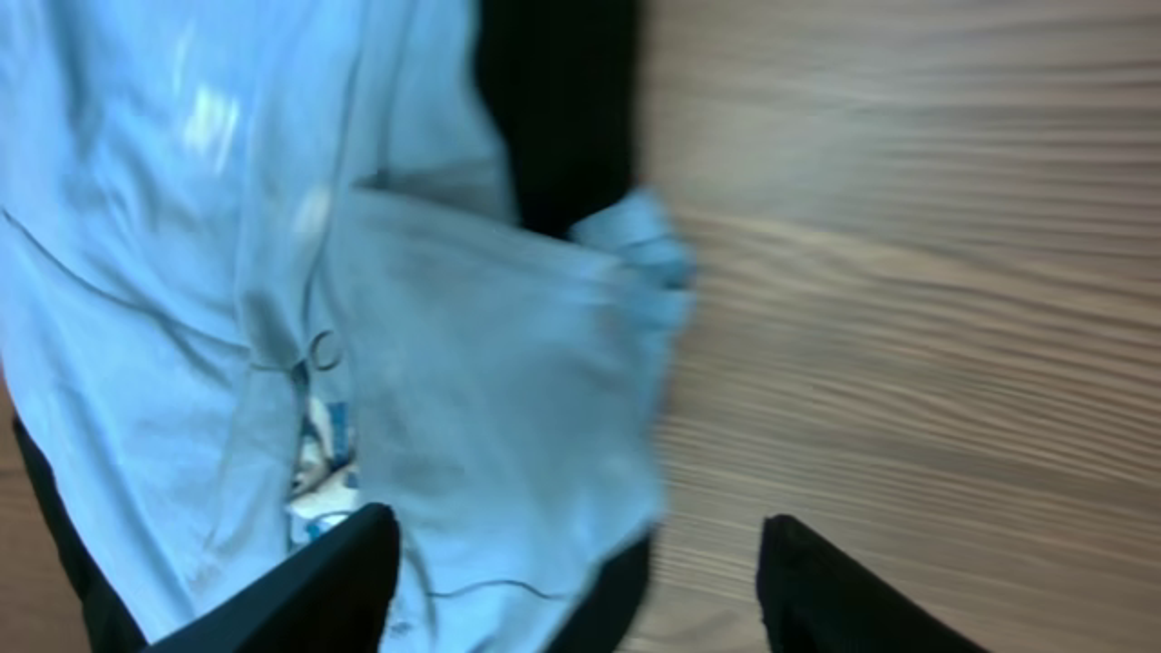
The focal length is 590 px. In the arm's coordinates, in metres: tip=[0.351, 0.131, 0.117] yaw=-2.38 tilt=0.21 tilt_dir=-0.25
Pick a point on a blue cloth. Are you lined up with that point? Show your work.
Blue cloth: pixel (214, 269)
Where the gripper would land: (618, 334)
Gap right in the picture ≈ -0.134 m
Gap up in the picture ≈ 0.022 m
Picture right, in the arm's axes = (cos(yaw), sin(yaw)) = (cos(-2.38), sin(-2.38)) = (-0.724, -0.690)
Picture up, in the arm's axes = (-sin(yaw), cos(yaw)) = (0.690, -0.724)
Move = gap right × picture right + gap up × picture up = -0.134 × (-0.724, -0.690) + 0.022 × (0.690, -0.724) = (0.112, 0.077) m
Goal = tip + move = (0.351, 0.131) + (0.112, 0.077) = (0.463, 0.208) m
Distance to move = √(0.112² + 0.077²) = 0.136 m
Lined up (within 0.02 m)? 0.136 ≥ 0.02, so no
